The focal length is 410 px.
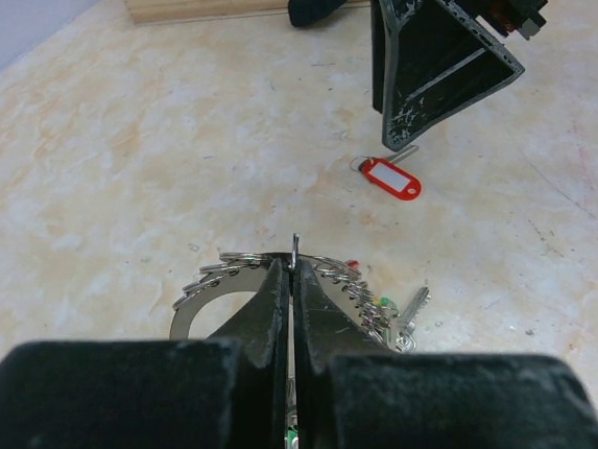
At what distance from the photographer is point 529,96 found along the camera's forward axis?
344 mm

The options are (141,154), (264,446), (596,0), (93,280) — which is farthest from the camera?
(596,0)

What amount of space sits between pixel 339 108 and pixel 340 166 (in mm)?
70

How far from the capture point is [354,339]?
0.271 ft

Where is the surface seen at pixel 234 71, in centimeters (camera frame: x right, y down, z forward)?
(-6.8, -16.0, 42.1)

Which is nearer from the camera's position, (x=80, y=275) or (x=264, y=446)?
(x=264, y=446)

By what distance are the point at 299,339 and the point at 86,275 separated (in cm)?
27.8

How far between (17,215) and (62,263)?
81 mm

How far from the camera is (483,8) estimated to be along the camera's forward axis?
185 millimetres

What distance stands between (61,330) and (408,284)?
0.245 m

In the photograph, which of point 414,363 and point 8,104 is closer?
point 414,363

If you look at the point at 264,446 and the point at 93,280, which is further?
the point at 93,280

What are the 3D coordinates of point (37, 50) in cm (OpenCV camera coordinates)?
(-33.5, -22.2, 50.5)

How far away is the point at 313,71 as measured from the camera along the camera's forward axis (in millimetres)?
403

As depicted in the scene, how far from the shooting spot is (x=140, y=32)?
1.615ft

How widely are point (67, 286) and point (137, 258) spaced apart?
5.7 cm

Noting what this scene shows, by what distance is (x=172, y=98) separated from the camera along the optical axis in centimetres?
41.2

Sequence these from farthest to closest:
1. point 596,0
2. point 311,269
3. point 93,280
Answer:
point 596,0, point 93,280, point 311,269

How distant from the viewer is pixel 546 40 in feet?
1.245

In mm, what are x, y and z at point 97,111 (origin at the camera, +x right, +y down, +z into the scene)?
(-211, -119, 419)

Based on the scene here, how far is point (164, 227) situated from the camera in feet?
1.060

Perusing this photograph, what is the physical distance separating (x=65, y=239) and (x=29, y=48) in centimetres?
33.6

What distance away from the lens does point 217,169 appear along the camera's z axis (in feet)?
1.146
